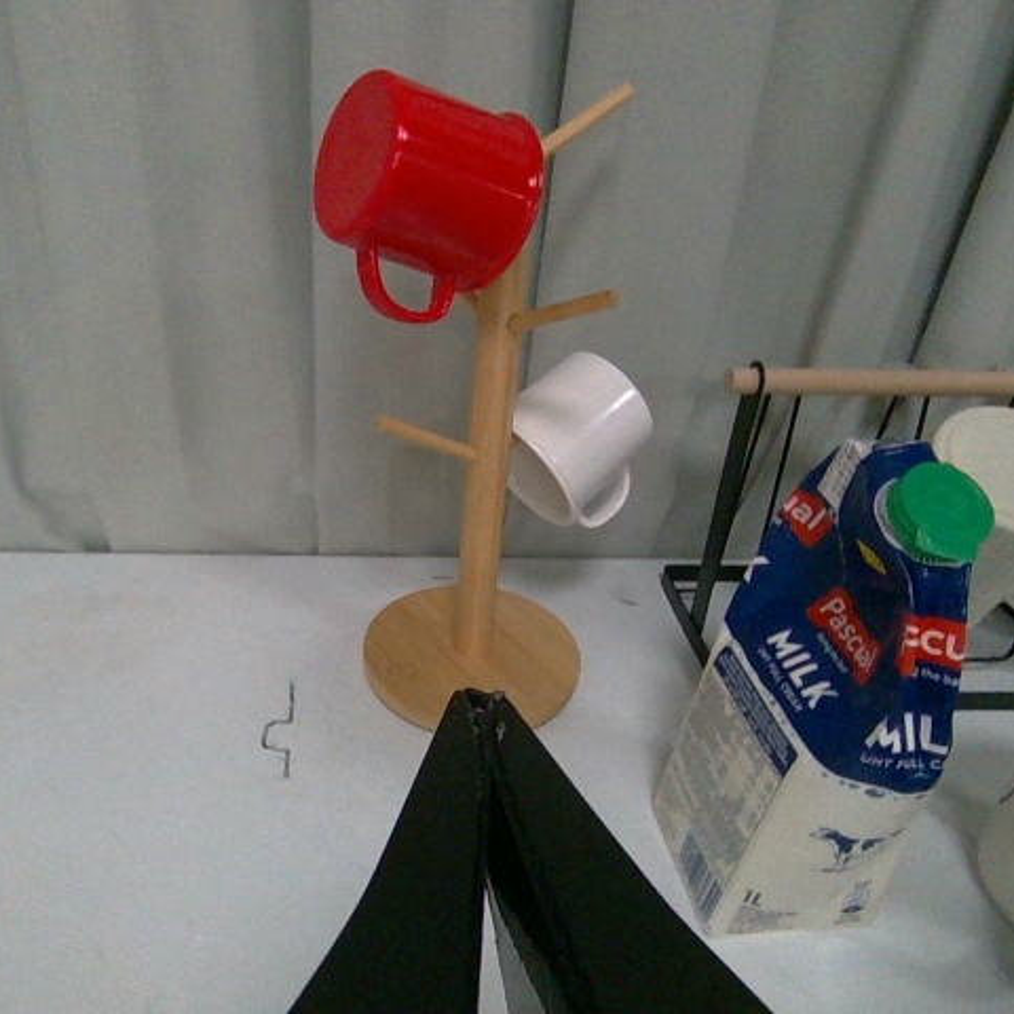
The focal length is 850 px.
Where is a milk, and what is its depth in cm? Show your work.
Pixel: (824, 698)
Edges: (714, 647), (952, 741)
Apparent size = sqrt((952 - 714)^2 + (741 - 647)^2) = 256 px
Physical size ≈ 9.7 cm
Distance = focal length * physical size / apparent size = 850 * 9.7 / 256 = 32.2 cm
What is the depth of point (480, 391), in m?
0.399
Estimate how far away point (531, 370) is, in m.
0.483
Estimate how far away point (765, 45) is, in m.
0.400
